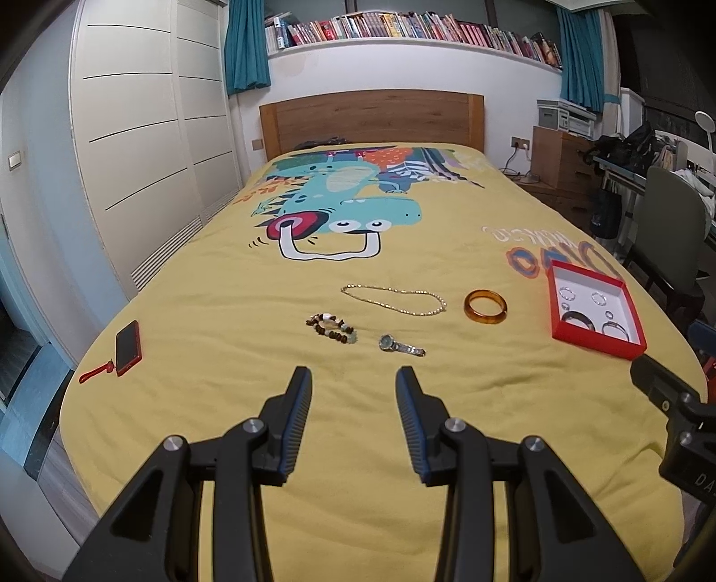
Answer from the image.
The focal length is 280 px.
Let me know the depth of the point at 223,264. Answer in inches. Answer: 25.3
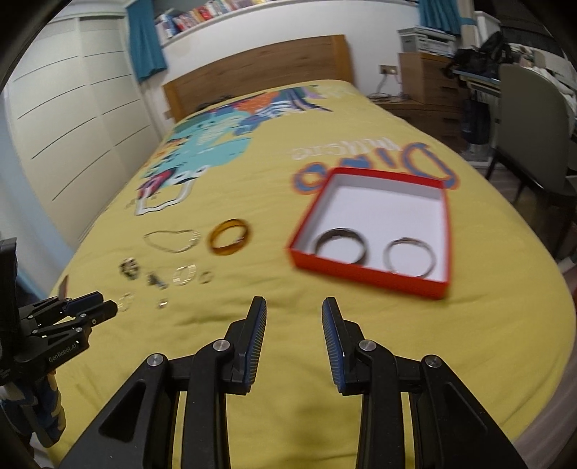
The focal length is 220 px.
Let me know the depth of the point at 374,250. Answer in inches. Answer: 11.4
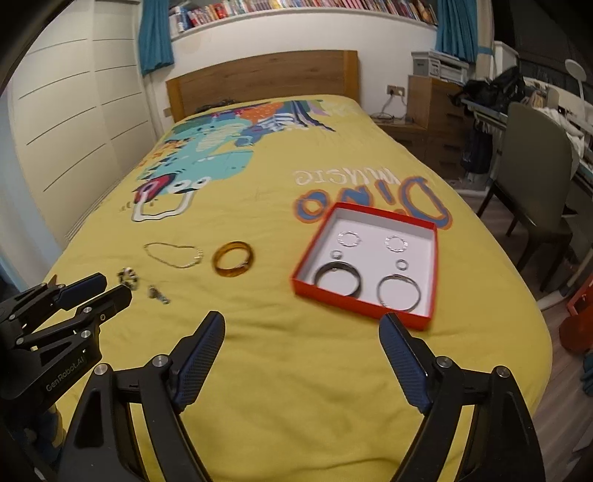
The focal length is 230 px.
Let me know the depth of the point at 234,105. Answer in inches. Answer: 52.4
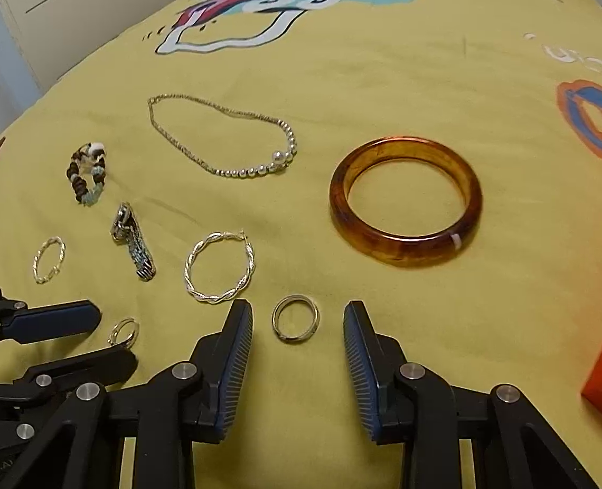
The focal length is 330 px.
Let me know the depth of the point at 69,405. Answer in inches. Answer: 2.3
